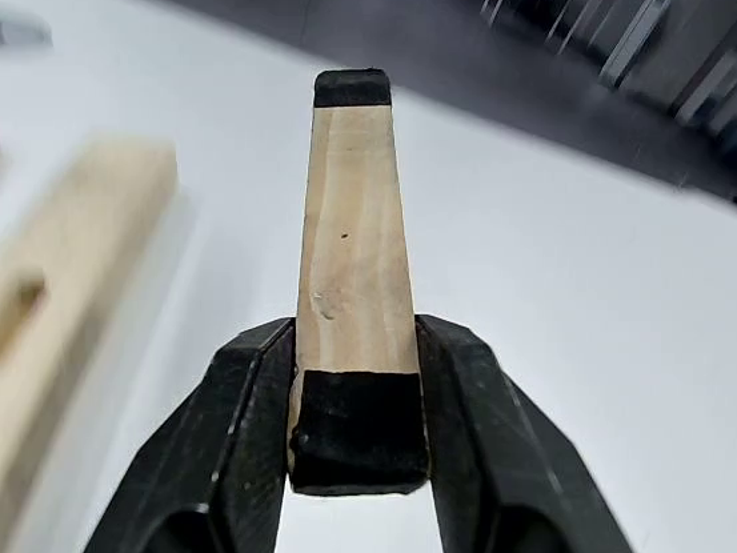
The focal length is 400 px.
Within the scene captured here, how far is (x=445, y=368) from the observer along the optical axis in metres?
0.073

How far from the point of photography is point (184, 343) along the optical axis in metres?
0.165

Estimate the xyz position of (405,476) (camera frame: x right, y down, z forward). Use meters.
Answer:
(0.007, 0.039, 0.077)

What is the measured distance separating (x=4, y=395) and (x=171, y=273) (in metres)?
0.082

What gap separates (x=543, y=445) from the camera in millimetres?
58

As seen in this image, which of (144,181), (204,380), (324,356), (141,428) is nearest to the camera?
(204,380)

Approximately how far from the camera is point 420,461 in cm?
7.7

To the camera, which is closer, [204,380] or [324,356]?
[204,380]

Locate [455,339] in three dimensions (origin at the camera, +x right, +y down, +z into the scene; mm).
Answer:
(17, 12, 78)

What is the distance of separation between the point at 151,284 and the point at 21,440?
82mm

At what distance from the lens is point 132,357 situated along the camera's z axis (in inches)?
6.05

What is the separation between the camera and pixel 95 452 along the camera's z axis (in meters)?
0.127

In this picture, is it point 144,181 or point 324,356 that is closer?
point 324,356

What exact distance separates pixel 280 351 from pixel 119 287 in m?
0.120

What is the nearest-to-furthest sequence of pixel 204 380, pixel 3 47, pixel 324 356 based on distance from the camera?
pixel 204 380
pixel 324 356
pixel 3 47

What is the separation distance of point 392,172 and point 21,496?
5.62 inches

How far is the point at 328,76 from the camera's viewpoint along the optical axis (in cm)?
15.4

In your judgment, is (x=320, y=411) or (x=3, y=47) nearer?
(x=320, y=411)

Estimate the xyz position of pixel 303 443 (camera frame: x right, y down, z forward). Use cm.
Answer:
(-1.3, 3.3, 7.8)

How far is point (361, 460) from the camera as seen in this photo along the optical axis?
0.252 ft

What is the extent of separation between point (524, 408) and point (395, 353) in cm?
3.3

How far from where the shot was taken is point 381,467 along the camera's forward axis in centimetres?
7.7

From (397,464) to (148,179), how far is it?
174mm
